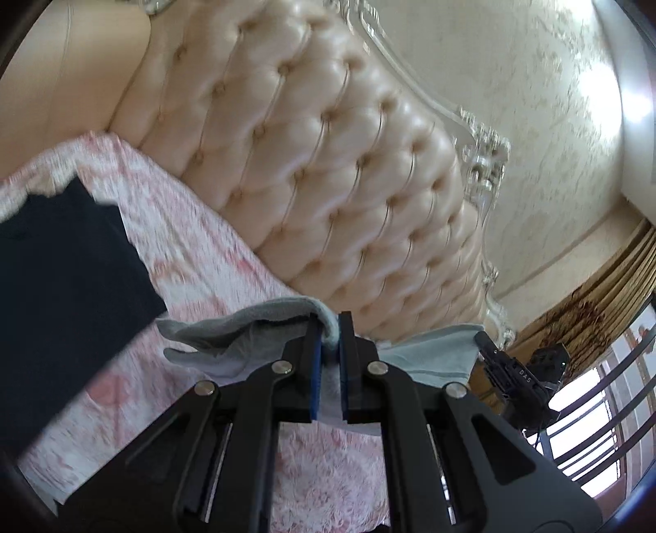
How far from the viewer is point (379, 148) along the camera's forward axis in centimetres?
57.1

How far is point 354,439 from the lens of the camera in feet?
1.587

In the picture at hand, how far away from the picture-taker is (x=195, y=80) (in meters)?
0.385

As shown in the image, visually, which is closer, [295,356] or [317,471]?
[295,356]

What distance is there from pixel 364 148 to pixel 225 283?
43.4 cm

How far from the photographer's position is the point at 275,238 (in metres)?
0.635

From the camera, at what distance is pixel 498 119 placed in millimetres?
698

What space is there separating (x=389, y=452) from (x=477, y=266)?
1031mm

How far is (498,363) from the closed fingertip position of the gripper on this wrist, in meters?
0.265

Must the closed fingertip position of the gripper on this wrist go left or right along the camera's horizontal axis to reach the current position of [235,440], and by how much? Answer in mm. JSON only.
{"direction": "left", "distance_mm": 23}

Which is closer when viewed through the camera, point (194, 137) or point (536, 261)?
point (194, 137)

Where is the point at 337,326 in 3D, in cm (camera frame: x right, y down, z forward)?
(0.3, 3.0, 11.1)

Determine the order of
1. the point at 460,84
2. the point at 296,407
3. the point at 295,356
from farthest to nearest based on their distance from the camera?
the point at 460,84 > the point at 295,356 > the point at 296,407

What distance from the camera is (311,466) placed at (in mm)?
338

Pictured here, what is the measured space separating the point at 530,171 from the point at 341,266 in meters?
0.970

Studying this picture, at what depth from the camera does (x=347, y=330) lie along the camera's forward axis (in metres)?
0.105

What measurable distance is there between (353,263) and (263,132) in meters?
0.418

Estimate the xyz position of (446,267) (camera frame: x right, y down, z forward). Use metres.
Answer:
(0.394, 0.027, 0.799)

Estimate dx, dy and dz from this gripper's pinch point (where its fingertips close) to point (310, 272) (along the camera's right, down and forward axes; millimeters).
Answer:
(-55, 1, 573)

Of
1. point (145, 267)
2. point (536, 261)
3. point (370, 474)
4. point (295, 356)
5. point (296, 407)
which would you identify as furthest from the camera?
point (536, 261)

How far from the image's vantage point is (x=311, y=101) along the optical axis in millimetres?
479

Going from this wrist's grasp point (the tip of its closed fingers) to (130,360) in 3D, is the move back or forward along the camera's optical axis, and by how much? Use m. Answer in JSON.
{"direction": "forward", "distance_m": 0.076}

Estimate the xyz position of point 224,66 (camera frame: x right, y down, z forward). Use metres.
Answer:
(-0.226, -0.414, 0.386)

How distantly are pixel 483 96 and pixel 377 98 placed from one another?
484 millimetres

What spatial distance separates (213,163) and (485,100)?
920 millimetres

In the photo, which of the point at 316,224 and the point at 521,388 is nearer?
the point at 521,388

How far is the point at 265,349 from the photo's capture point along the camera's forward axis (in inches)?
5.19
